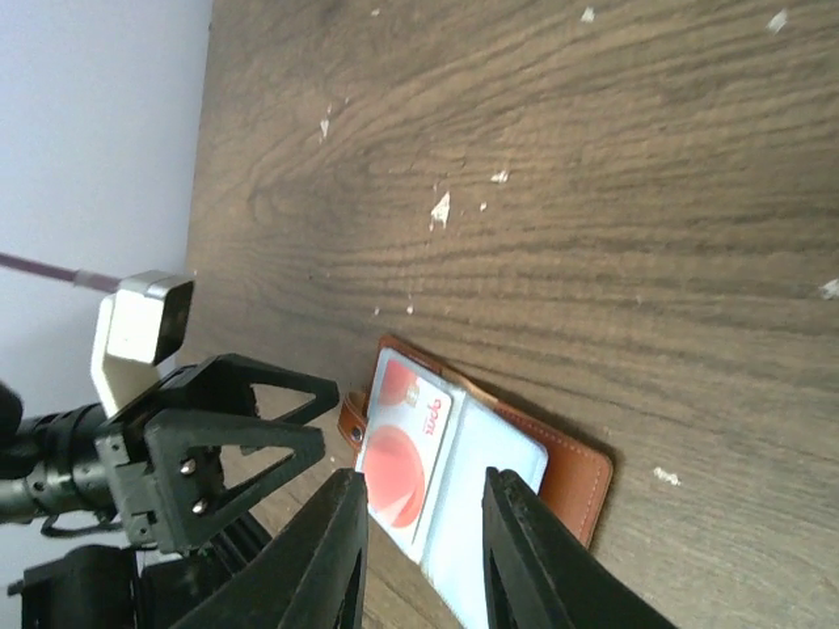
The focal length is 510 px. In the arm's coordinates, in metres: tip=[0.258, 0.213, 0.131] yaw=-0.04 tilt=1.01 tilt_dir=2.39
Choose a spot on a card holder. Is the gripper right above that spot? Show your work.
Card holder: pixel (578, 475)
Spot straight below the gripper: (701, 452)
Error right in the picture: about -0.045 m
Error up in the picture: about -0.012 m
Picture right, in the arm's axes = (cos(yaw), sin(yaw)) = (cos(-0.04), sin(-0.04)) = (0.999, -0.040)
Picture up, in the arm's axes = (-sin(yaw), cos(yaw)) = (0.040, 0.999)
Move = error right * picture right + error up * picture up = -0.045 * (0.999, -0.040) + (-0.012) * (0.040, 0.999) = (-0.045, -0.010) m
Goal = tip + move = (0.258, 0.213) + (-0.045, -0.010) = (0.213, 0.203) m
Distance to move = sqrt((-0.045)^2 + (-0.010)^2) = 0.046 m
Lined up (within 0.02 m)? 0.046 >= 0.02, so no
